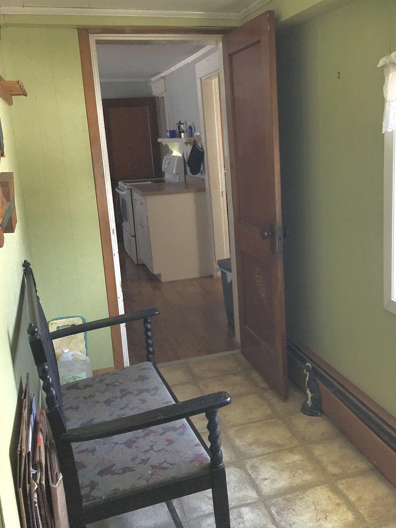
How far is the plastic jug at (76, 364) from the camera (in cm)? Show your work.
Edge pixels: (66, 348), (66, 383)
True size ≈ 20.2 cm
Size in the image = 383 − 348 = 35 px
Focal length ≈ 570 px
Distance = focal length × true size ÷ size in the image = 570 × 20.2 ÷ 35 = 329.0 cm
